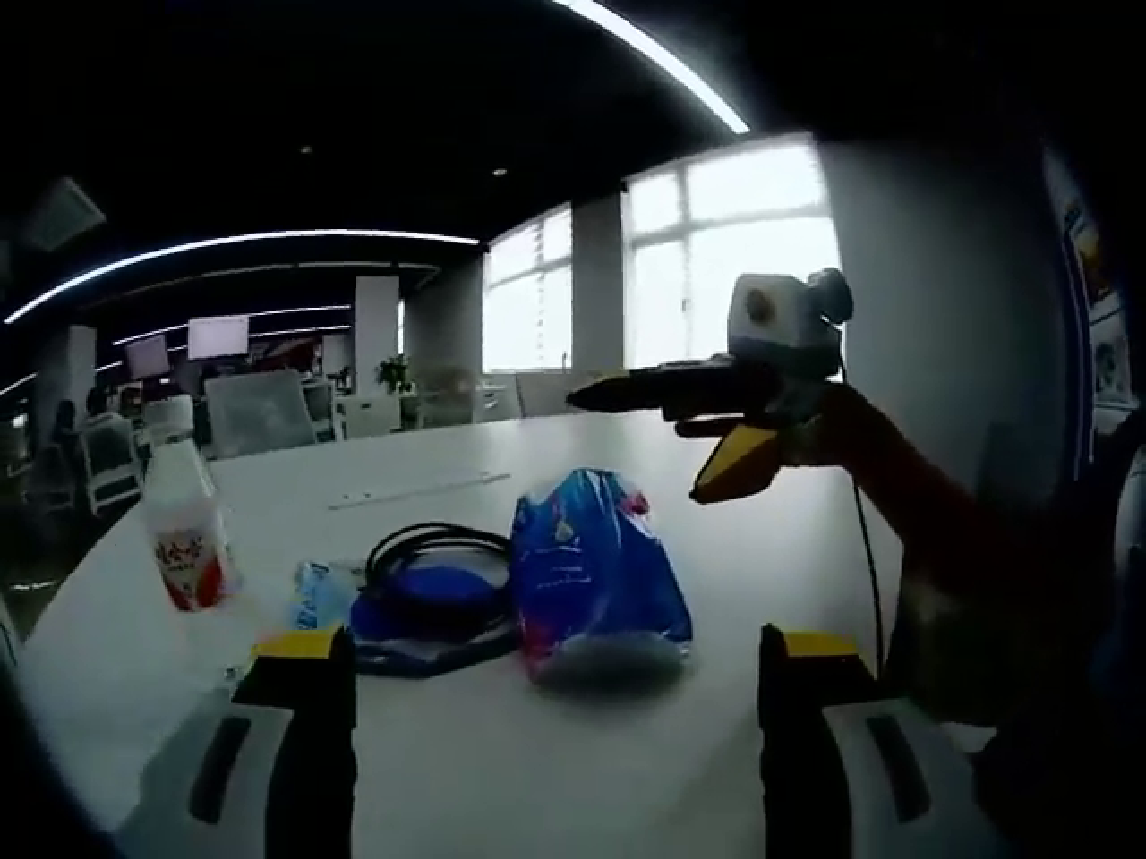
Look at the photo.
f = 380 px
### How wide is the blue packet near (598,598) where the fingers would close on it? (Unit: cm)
9.7

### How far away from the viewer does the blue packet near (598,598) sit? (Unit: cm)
19.4

